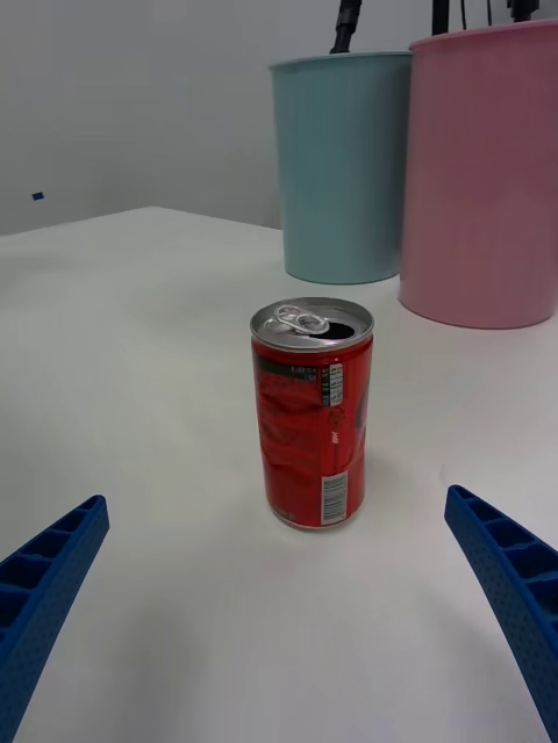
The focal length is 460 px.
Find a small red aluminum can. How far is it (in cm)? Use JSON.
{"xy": [313, 416], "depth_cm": 18.6}
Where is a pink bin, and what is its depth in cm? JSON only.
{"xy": [483, 174], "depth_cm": 34.6}
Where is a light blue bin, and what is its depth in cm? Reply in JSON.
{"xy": [340, 167], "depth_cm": 46.1}
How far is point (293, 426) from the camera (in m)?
0.191
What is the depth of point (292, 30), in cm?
174.9
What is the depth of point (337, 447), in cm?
19.5
